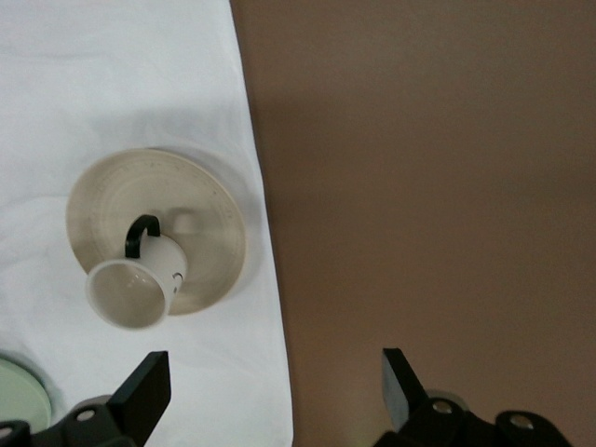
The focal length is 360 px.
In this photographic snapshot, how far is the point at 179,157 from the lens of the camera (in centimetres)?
42.0

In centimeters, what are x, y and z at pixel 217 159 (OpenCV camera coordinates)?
(-9.9, -7.8, 43.0)

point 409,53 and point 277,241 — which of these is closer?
point 409,53

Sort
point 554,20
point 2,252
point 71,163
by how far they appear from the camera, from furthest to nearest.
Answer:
point 2,252
point 71,163
point 554,20

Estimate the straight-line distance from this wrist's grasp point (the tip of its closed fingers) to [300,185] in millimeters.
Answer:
300

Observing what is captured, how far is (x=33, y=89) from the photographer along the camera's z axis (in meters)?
0.410

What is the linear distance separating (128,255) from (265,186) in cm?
17.4

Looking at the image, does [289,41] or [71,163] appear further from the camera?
[71,163]

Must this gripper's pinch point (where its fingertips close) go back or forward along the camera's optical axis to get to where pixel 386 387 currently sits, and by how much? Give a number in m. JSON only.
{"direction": "back", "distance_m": 0.019}

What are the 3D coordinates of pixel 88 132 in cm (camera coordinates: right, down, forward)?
(-25.1, -11.0, 42.5)

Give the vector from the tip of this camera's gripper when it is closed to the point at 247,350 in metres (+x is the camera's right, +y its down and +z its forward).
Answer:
(-0.068, 0.127, 0.371)

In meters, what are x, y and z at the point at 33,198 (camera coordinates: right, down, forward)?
(-0.344, -0.034, 0.459)

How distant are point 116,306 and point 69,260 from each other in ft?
0.384

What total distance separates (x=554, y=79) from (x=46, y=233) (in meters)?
0.645

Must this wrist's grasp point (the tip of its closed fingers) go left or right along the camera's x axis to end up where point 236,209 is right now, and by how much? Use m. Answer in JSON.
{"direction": "left", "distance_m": 0.069}

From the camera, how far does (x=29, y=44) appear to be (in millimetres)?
393

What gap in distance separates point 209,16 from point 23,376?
23.45 inches

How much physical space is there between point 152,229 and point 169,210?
0.101 ft

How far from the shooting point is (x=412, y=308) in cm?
50.2

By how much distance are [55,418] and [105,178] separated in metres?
0.453

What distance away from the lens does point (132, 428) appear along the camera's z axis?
0.383ft

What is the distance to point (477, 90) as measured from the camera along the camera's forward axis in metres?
0.396

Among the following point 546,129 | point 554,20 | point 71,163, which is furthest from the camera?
point 71,163

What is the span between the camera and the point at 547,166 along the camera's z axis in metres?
0.423

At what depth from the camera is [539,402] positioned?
0.557 m

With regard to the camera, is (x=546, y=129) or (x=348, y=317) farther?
(x=348, y=317)

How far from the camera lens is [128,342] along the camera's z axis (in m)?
0.538
